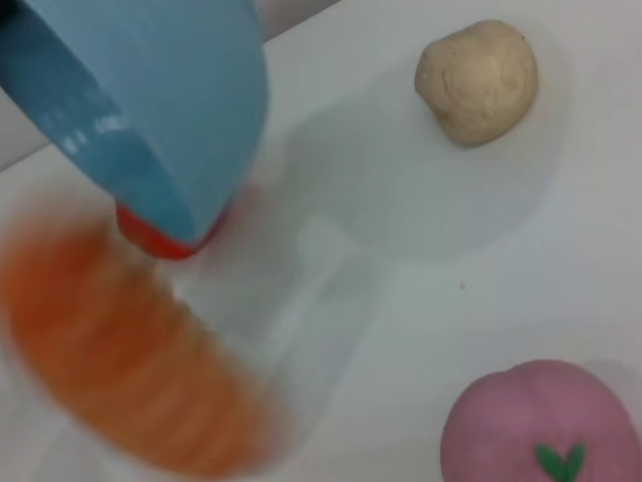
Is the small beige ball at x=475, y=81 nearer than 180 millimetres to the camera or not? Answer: No.
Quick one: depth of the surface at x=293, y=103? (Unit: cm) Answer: That's 52.0 centimetres.
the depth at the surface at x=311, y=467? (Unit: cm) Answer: It's 35.5 centimetres away.
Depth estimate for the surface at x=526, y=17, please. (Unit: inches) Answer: The camera is 16.0 inches from the surface at x=526, y=17.
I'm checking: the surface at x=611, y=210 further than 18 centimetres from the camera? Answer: Yes.
